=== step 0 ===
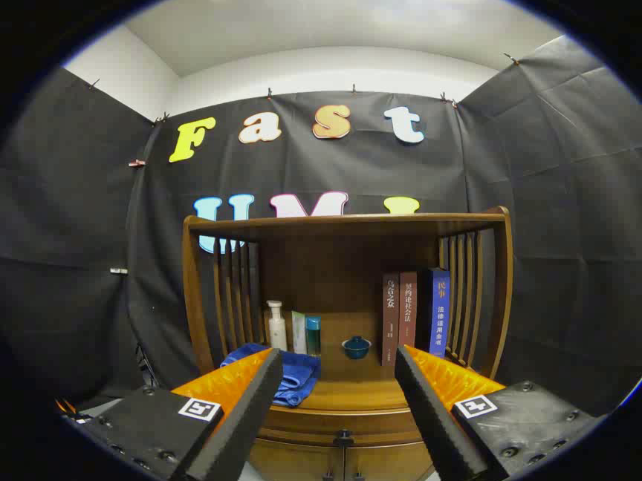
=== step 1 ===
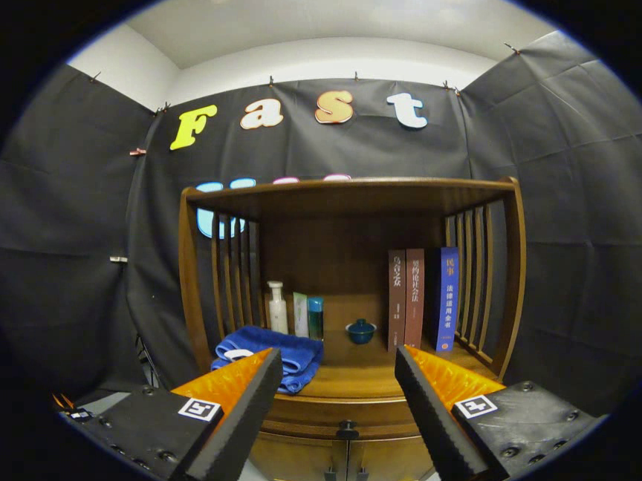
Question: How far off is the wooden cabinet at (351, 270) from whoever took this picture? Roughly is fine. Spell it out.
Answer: sixty-eight centimetres

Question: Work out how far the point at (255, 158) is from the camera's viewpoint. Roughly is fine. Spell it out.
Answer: one hundred sixteen centimetres

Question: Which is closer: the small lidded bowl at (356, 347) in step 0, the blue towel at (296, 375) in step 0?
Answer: the blue towel

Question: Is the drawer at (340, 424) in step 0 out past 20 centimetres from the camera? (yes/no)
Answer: yes

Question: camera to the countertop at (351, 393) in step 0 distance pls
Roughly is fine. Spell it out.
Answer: thirty-nine centimetres

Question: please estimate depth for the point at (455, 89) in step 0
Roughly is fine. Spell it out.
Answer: one hundred twenty centimetres

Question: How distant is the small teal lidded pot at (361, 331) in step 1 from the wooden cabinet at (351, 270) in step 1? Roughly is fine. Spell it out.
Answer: twenty-one centimetres

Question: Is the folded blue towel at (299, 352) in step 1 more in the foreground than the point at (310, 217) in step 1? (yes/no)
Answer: yes

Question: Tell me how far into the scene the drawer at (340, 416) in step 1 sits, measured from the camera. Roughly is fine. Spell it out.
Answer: thirty centimetres

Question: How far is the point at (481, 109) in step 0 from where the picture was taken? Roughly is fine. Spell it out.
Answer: ninety-five centimetres

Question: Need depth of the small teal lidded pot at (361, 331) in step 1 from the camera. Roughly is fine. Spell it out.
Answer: fifty-three centimetres

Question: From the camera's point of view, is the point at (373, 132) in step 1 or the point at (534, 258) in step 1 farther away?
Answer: the point at (373, 132) in step 1

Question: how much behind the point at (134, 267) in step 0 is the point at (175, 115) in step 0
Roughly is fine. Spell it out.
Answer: twenty-one centimetres

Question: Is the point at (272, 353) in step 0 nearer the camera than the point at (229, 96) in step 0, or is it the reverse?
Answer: the point at (272, 353) in step 0

